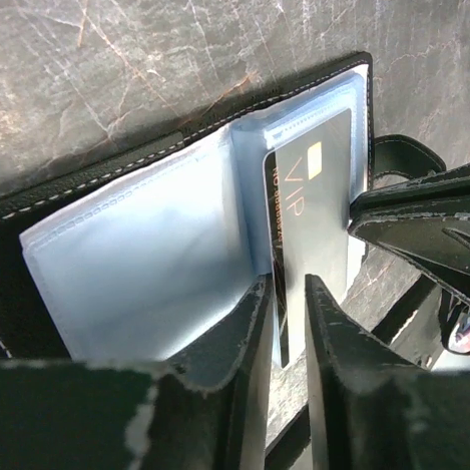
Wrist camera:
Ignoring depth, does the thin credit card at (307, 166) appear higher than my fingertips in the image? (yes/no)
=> Yes.
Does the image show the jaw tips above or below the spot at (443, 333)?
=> Above.
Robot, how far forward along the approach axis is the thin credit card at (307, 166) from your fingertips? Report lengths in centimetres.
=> Approx. 2.6 cm.
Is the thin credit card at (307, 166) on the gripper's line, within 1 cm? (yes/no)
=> no
